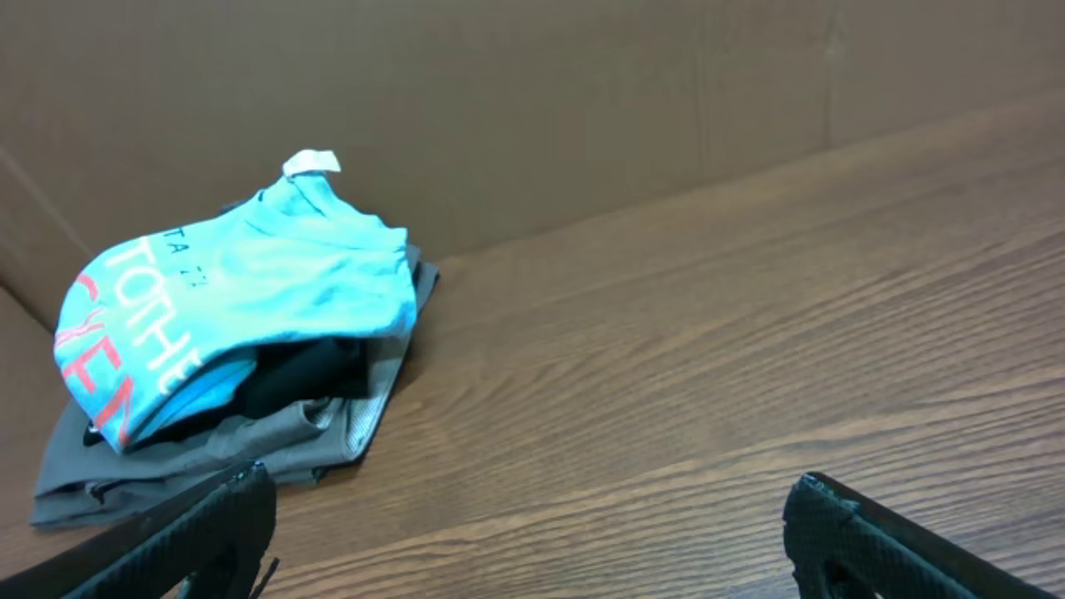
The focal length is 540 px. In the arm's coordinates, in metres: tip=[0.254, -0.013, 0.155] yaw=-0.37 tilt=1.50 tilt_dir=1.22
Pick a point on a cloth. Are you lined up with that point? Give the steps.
Cloth: at (287, 272)
Where the gripper would land if it went straight down: below the picture
Gap right in the picture ≈ -0.198 m
Gap up in the picture ≈ 0.278 m
Picture right, in the arm's axes = (cos(yaw), sin(yaw)) = (cos(-0.37), sin(-0.37)) = (0.932, -0.362)
Picture up, in the arm's axes = (-sin(yaw), cos(yaw)) = (0.362, 0.932)
Move = gap right × picture right + gap up × picture up = -0.198 × (0.932, -0.362) + 0.278 × (0.362, 0.932) = (-0.084, 0.331) m
Goal = tip + move = (0.254, -0.013) + (-0.084, 0.331) = (0.170, 0.318) m
Length of the move = √((-0.084)² + 0.331²) = 0.341 m
Lined up (within 0.02 m)? 0.341 ≥ 0.02, so no
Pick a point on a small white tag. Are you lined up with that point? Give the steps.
Small white tag: at (308, 160)
Where the gripper would land if it went straight down: below the picture
Gap right in the picture ≈ -0.199 m
Gap up in the picture ≈ 0.387 m
Picture right, in the arm's axes = (cos(yaw), sin(yaw)) = (cos(-0.37), sin(-0.37)) = (0.932, -0.362)
Picture up, in the arm's axes = (-sin(yaw), cos(yaw)) = (0.362, 0.932)
Move = gap right × picture right + gap up × picture up = -0.199 × (0.932, -0.362) + 0.387 × (0.362, 0.932) = (-0.045, 0.433) m
Goal = tip + move = (0.254, -0.013) + (-0.045, 0.433) = (0.209, 0.420) m
Length of the move = √((-0.045)² + 0.433²) = 0.435 m
Lined up (within 0.02 m)? 0.435 ≥ 0.02, so no
